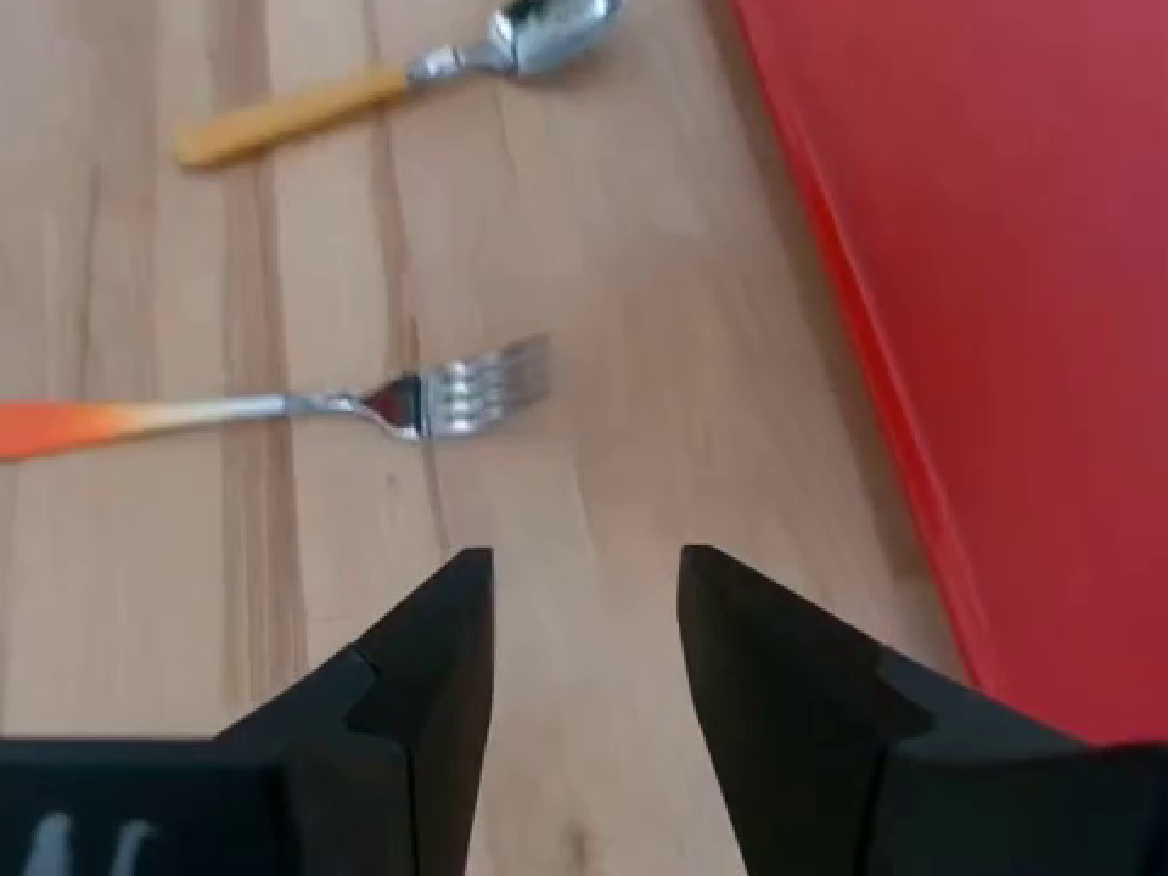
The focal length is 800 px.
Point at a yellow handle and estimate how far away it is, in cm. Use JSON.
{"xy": [242, 132], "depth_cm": 30.6}
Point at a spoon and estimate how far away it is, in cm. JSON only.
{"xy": [534, 40], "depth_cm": 31.0}
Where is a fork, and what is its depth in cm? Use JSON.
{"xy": [451, 400], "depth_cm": 27.0}
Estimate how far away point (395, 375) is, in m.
0.273
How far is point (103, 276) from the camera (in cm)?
29.2
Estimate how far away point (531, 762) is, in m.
0.231
